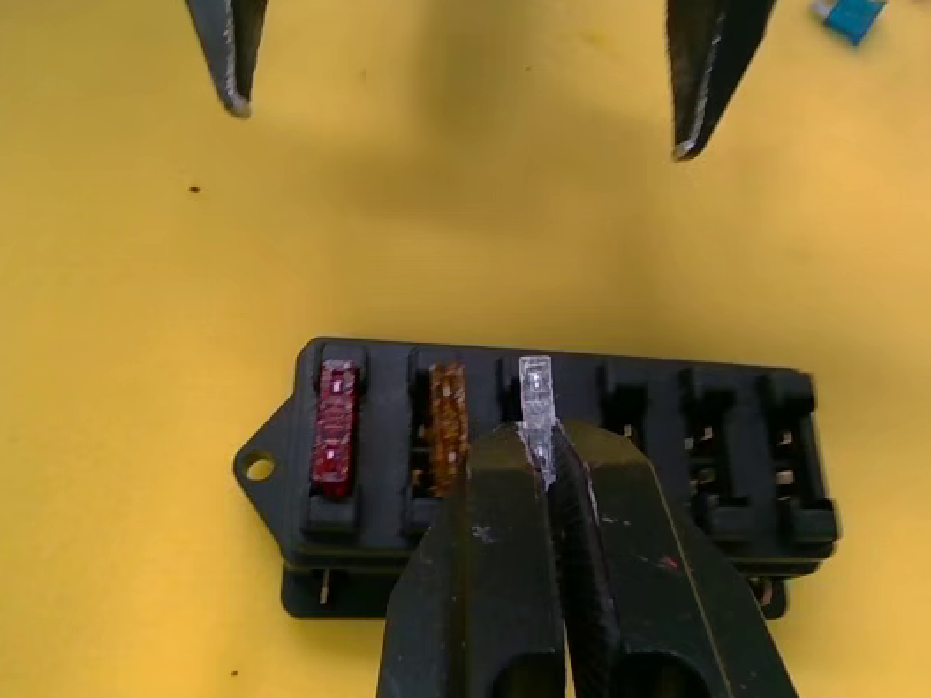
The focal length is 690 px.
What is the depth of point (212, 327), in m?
0.13
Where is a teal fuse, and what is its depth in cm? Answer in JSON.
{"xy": [845, 13], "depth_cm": 18.9}
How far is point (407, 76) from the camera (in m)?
0.16
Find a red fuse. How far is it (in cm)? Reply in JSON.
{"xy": [331, 460], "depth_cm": 10.2}
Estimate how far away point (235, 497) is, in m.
0.12
